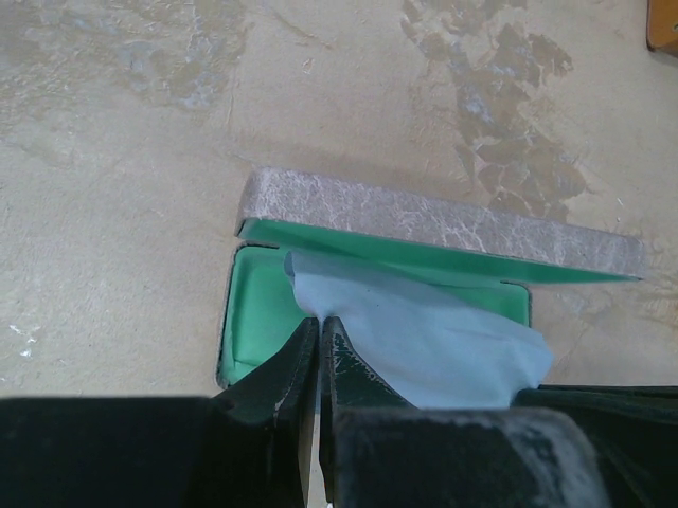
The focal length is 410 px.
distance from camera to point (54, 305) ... 17.1 centimetres
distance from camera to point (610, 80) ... 28.7 centimetres
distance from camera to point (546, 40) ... 27.3 centimetres
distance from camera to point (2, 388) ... 16.2 centimetres
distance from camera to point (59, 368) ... 16.8 centimetres
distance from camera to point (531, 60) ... 26.6 centimetres
